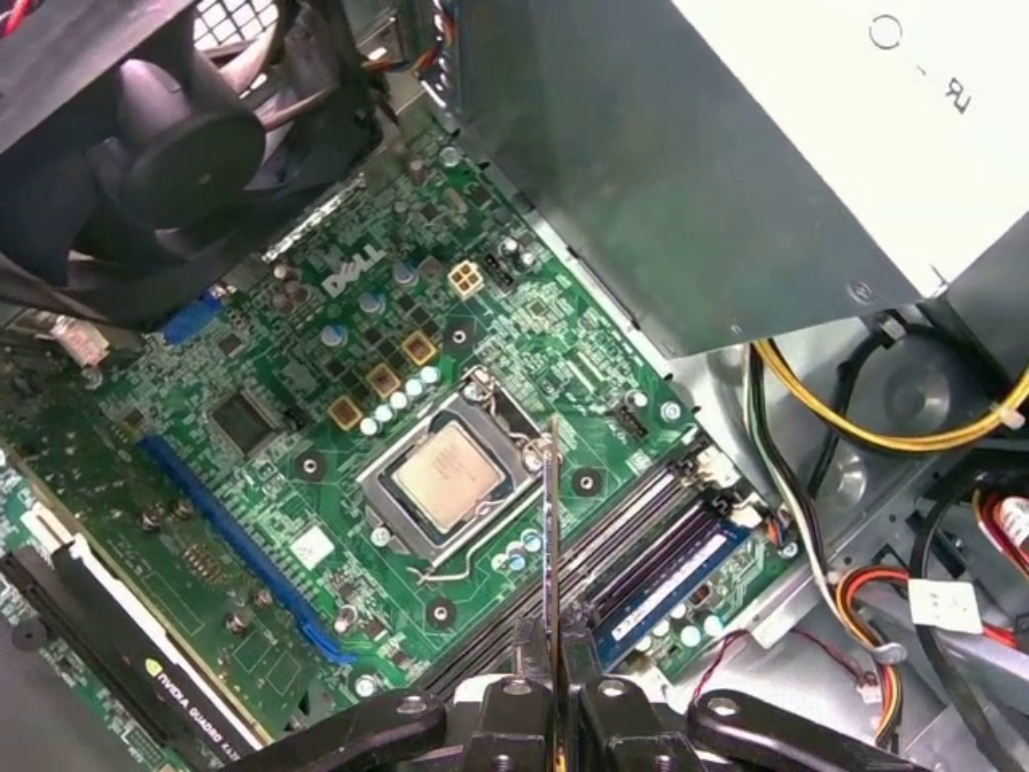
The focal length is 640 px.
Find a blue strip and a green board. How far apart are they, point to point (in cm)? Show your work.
Blue strip: pixel (155, 446), depth ≈ 22.9 cm
Green board: pixel (552, 349), depth ≈ 25.0 cm
Difference in the image plane ≈ 14.9 cm
Depth difference = 25.0 − 22.9 = 2.1 cm
Straight-line distance = √(difference in the image plane² + depth difference²) = √(14.9² + 2.1²) = 15.0 cm
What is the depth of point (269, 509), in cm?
24.1
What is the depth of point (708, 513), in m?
0.242
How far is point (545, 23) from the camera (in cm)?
15.1
